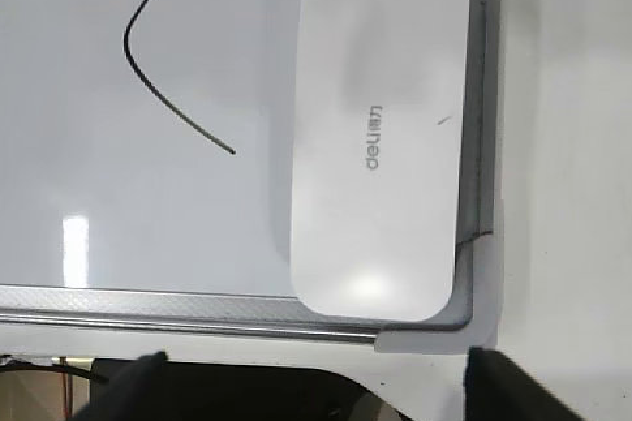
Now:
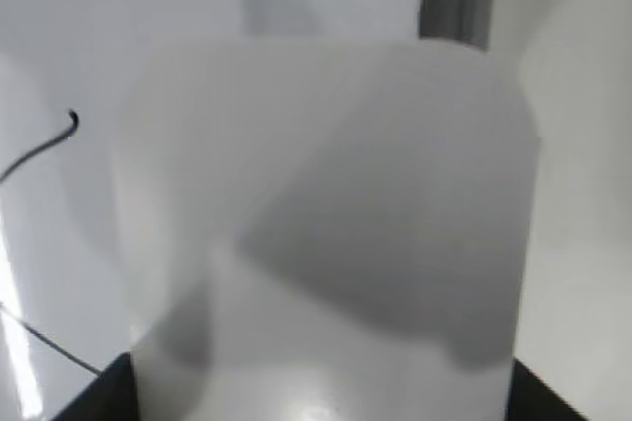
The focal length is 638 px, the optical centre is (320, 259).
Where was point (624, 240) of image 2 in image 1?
[623, 15]
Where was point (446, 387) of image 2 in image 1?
out of view
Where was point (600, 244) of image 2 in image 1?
[604, 20]
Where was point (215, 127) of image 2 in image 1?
out of view
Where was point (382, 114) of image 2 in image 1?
out of view
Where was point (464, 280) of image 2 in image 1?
out of view
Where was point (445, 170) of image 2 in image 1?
out of view
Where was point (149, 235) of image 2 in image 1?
out of view
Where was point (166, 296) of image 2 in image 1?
out of view
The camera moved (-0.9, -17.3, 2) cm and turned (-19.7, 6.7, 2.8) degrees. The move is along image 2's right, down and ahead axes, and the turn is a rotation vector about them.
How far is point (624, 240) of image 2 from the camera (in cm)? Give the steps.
Match in image 1: (623, 15)
Lens distortion: small
Without the rotation = (623, 15) rotated by (19.7, -6.7, -2.8) degrees = (572, -282)
Disparity in y = -282 - 240 = -522 px
Pixels from centre = -282 - 259 = -541 px
Depth = (focal length * move down - pixels from centre * move ahead) / disparity = (638 * (-17.3) - (-541) * 2) / (-522) = (-11037.4 - (-1082)) / (-522) = -9955.4 / (-522) = 19.1 cm
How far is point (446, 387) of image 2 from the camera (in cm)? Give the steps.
Match in image 1: out of view, so can't triangulate
Depth ≈ 10.3 cm
